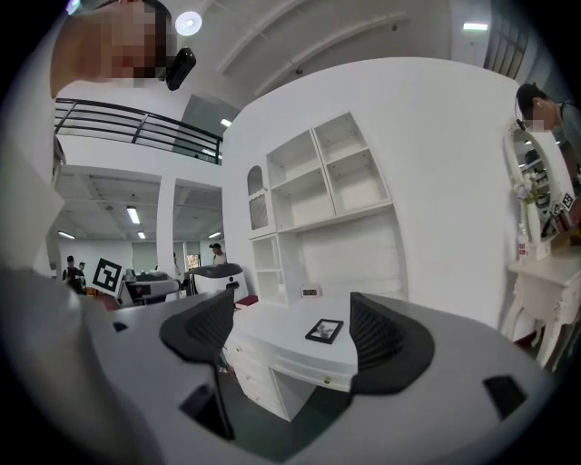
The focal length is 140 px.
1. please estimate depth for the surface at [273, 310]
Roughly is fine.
About 0.79 m
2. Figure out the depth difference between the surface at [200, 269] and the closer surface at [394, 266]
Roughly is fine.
About 0.48 m
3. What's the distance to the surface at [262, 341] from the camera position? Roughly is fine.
About 0.48 m
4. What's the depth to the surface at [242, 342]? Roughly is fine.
About 0.54 m
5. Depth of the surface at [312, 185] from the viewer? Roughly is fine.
About 0.98 m
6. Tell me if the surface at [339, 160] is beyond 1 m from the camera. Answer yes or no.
No
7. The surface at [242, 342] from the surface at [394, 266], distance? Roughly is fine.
About 0.96 m
